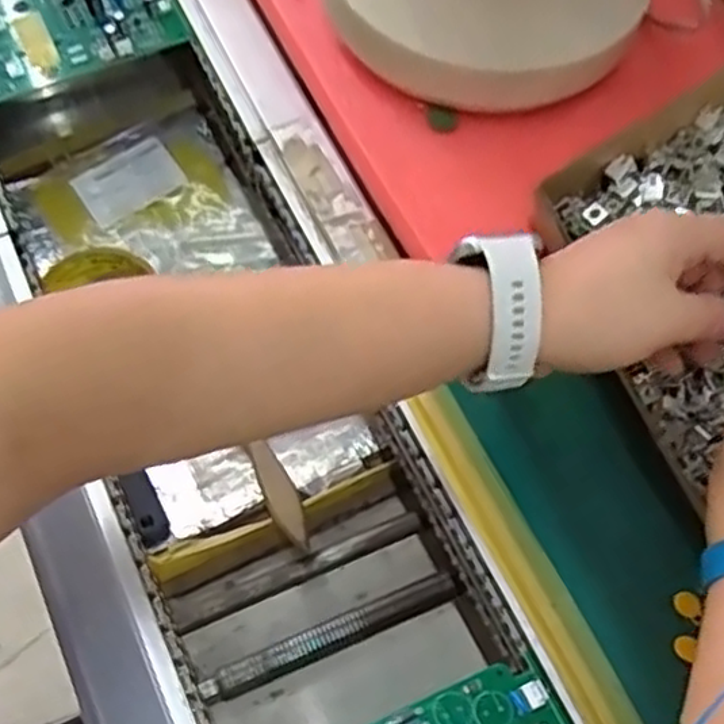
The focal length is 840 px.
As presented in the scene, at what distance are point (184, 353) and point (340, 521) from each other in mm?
242

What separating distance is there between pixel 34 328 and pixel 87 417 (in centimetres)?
3.8

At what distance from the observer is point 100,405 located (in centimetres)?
32.5

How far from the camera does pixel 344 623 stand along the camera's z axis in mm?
475

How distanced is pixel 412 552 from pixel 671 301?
246 mm

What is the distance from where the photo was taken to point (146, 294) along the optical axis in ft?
1.074

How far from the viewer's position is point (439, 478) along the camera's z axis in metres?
0.448

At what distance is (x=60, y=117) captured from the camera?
74.9 cm

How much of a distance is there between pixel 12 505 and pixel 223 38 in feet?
1.280

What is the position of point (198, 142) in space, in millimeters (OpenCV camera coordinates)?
(-127, -160, 682)

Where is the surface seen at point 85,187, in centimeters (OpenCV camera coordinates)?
(-20.6, -12.2, 65.2)

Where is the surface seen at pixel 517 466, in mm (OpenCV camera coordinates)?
(97, 69, 525)

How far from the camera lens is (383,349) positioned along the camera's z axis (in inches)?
13.96

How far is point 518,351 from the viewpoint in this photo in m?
0.351

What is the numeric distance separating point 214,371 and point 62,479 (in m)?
0.076

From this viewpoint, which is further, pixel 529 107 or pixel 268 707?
pixel 529 107

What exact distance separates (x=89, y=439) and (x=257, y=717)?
0.247 m

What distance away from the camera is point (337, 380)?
35.8 centimetres

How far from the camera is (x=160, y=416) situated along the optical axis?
0.337 meters
